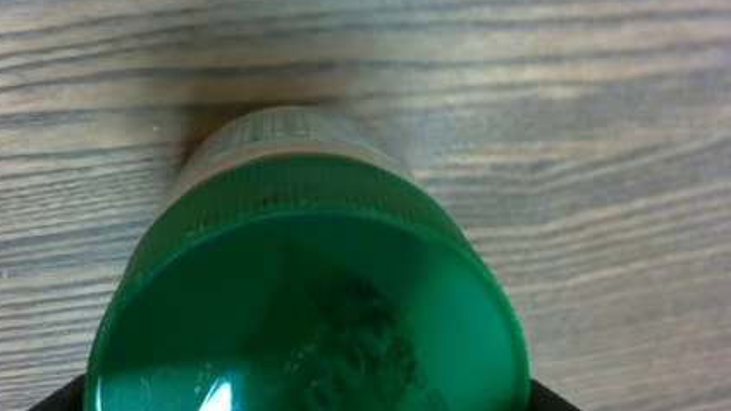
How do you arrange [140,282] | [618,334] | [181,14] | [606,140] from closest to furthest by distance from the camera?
[140,282]
[181,14]
[606,140]
[618,334]

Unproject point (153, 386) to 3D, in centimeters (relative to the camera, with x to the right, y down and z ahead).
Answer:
(-2.9, 2.5, 7.5)

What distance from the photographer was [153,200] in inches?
5.97

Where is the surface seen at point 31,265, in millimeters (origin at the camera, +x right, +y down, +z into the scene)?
(-96, 17, 151)

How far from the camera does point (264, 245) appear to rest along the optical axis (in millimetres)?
73

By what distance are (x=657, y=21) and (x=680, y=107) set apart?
1.03 inches

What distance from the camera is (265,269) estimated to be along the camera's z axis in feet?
0.243

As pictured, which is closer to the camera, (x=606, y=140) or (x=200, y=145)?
(x=200, y=145)

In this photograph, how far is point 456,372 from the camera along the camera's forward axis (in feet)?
0.270

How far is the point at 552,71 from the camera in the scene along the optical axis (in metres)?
0.160

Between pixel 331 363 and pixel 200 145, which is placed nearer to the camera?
pixel 331 363

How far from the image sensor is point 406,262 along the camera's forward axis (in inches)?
3.03

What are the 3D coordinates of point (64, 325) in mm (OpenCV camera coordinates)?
(-90, 36, 159)

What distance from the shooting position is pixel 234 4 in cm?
14.0

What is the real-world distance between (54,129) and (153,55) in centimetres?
3.4

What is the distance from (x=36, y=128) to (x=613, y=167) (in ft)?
0.536

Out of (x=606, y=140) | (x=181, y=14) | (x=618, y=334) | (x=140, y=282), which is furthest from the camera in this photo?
(x=618, y=334)

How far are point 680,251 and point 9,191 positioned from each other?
201 mm

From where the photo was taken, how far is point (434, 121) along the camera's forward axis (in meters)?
0.158

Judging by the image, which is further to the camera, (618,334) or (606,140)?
(618,334)

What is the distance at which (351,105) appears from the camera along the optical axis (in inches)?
6.02

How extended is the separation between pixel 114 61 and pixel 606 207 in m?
0.147

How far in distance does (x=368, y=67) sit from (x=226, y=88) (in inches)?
1.52
